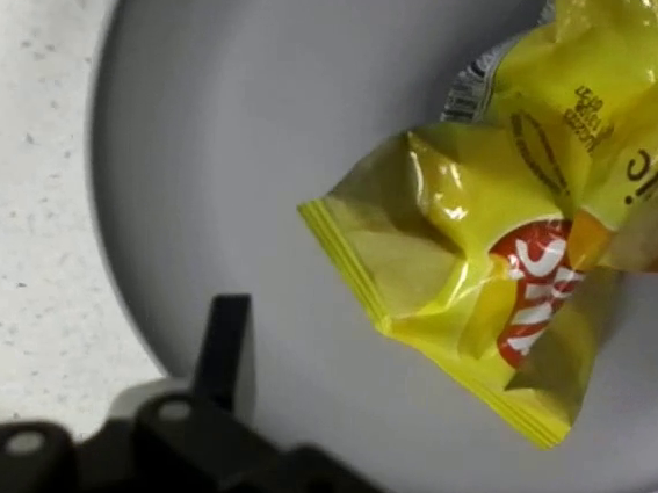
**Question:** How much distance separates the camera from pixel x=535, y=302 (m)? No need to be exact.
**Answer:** 0.21

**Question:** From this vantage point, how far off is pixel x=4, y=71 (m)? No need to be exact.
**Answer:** 0.25

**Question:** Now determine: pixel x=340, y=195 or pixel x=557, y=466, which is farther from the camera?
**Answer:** pixel x=557, y=466

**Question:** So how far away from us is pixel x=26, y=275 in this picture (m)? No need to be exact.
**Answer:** 0.28

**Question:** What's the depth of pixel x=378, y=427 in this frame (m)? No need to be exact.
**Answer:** 0.31

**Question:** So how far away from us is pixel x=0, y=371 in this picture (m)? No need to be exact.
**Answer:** 0.30

